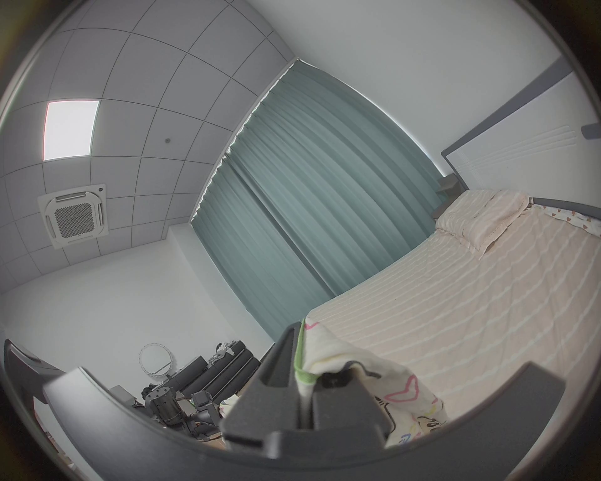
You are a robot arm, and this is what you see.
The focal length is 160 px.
Would you say the spot at (369, 295) sits under 0.6 m away from the camera? Answer yes or no.
no
Would you say the spot at (216, 310) sits under 3 m away from the camera? Answer yes or no.
yes
Would you say the spot at (244, 142) sits under 3.7 m away from the camera? Answer yes or no.
yes
Would you say the spot at (174, 240) sits under 1.1 m away from the camera? Answer yes or no.
no
Would you say the spot at (298, 241) sits under 3 m away from the camera? Answer yes or no.
yes
Would you say the spot at (224, 154) sits under 1.5 m away from the camera? Answer yes or no.
no
